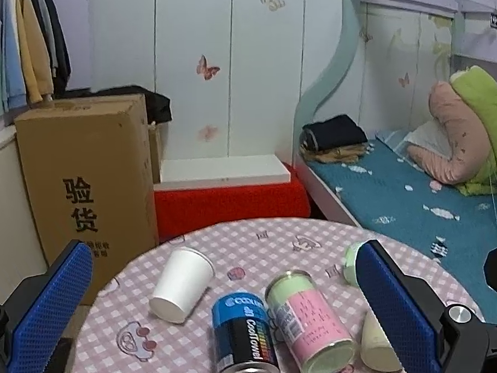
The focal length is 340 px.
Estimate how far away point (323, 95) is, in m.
1.838
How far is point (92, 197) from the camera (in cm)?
111.3
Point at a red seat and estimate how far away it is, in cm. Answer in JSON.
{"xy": [229, 204], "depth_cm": 156.1}
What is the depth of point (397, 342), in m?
0.074
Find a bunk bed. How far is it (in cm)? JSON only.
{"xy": [442, 200], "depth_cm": 123.5}
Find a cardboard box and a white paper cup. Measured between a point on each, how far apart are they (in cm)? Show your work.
Cardboard box: pixel (87, 179), depth: about 108.7 cm
White paper cup: pixel (180, 284), depth: about 40.3 cm
Difference across the image: about 42.2 cm
Depth difference = 108.7 - 40.3 = 68.4 cm
Distance = sqrt(difference across the image^2 + depth difference^2) = sqrt(42.2^2 + 68.4^2) = 80.4 cm
